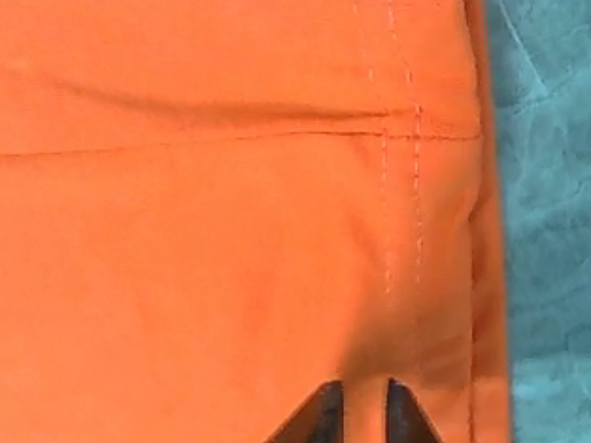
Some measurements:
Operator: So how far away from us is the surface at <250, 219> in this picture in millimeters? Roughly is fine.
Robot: 146
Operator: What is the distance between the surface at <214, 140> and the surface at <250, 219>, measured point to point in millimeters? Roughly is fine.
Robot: 17
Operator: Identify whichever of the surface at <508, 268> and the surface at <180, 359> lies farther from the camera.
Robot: surface at <180, 359>
